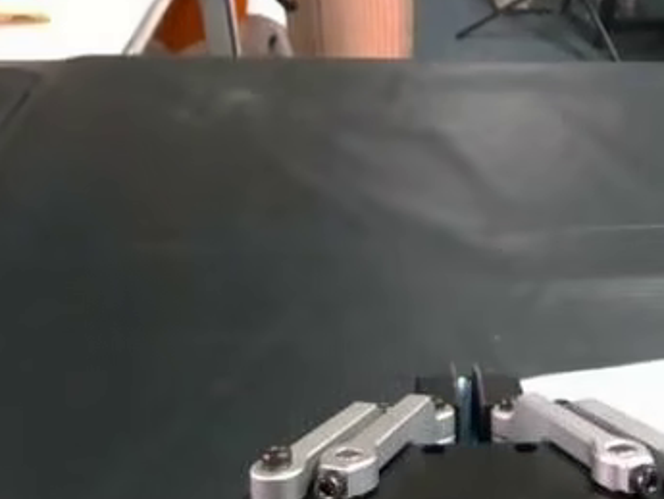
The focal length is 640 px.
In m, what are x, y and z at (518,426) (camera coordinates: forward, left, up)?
(0.191, -0.058, -0.055)

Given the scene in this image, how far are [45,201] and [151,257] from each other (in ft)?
0.226

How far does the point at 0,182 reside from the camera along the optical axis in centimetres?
32.8

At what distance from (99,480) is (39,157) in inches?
7.47

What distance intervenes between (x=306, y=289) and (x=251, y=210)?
0.188ft

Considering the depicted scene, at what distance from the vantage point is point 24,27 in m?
0.451

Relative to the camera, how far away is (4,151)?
0.346 metres

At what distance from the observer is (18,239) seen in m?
0.297

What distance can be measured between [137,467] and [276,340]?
0.204ft

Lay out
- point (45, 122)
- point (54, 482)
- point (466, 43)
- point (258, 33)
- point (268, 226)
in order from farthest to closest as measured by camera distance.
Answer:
point (466, 43)
point (258, 33)
point (45, 122)
point (268, 226)
point (54, 482)

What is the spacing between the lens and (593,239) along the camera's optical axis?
27.2 cm

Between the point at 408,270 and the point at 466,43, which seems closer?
the point at 408,270

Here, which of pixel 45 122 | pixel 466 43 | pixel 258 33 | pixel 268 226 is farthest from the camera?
pixel 466 43

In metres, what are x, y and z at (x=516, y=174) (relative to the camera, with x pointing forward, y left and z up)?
(0.310, -0.094, 0.038)

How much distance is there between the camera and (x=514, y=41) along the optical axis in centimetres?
212.5

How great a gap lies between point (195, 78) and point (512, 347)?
258mm

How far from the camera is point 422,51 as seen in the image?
2141 millimetres

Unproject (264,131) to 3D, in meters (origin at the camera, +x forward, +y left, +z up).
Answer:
(0.349, 0.034, 0.063)

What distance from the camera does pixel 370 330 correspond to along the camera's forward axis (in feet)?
0.810

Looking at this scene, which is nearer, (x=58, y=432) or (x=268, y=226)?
(x=58, y=432)

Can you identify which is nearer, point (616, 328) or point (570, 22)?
point (616, 328)

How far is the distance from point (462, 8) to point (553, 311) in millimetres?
2396

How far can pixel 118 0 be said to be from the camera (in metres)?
0.488
